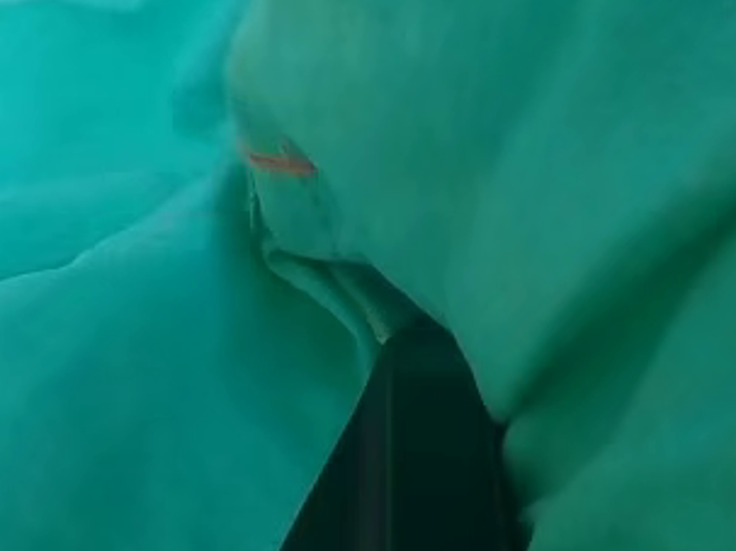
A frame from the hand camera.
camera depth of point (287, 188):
9.0 cm
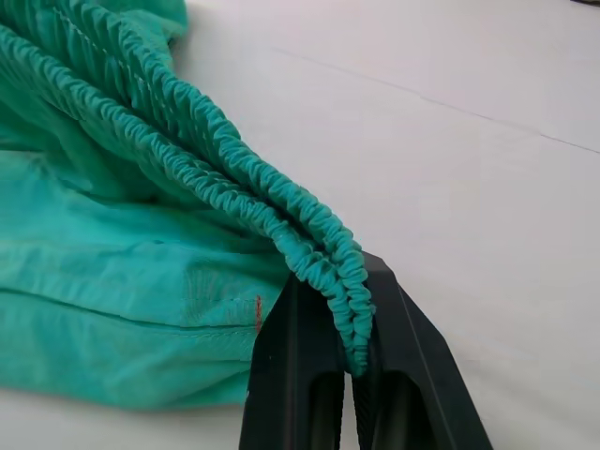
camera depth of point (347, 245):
6.7 cm
